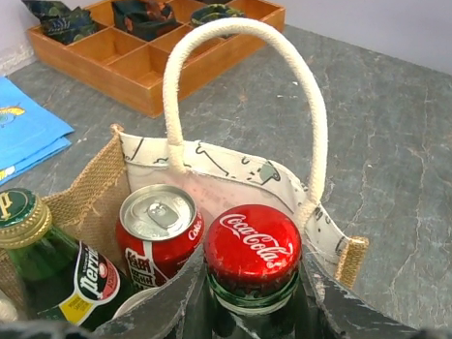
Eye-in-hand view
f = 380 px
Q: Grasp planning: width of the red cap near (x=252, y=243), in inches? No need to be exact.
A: 1
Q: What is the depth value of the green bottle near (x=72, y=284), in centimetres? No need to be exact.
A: 21
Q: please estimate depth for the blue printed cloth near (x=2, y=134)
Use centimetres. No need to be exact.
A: 48
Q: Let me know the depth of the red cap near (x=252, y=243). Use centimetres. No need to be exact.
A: 10
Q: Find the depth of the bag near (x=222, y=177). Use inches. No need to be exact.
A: 11
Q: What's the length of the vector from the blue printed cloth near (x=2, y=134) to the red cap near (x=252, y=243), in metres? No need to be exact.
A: 0.51
